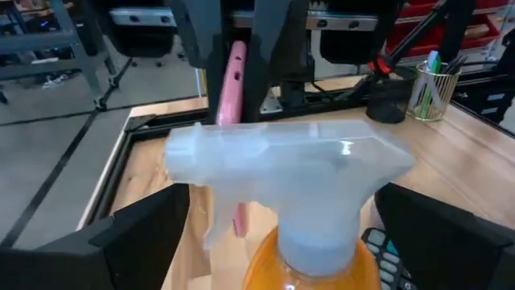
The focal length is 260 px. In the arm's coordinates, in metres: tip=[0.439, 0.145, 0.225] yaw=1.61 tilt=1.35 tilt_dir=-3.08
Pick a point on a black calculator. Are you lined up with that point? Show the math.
Black calculator: pixel (396, 277)
Where the gripper would land if it went straight down: (283, 193)
Gap right in the image ≈ 0.113 m
Gap up in the image ≈ 0.074 m (measured parallel to the ground, though from here the point appears below the landing spot)
Image right, in the arm's axes = (cos(yaw), sin(yaw)) = (cos(1.61), sin(1.61)) = (-0.039, 0.999)
Image up, in the arm's axes = (-sin(yaw), cos(yaw)) = (-0.999, -0.039)
Move = gap right · image right + gap up · image up = 0.113 · (-0.039, 0.999) + 0.074 · (-0.999, -0.039) = (-0.078, 0.110) m
Goal = tip + move = (0.439, 0.145) + (-0.078, 0.110) = (0.361, 0.255) m
Distance to move = √((-0.078)² + 0.110²) = 0.135 m
Lined up (within 0.02 m)? 0.135 ≥ 0.02, so no
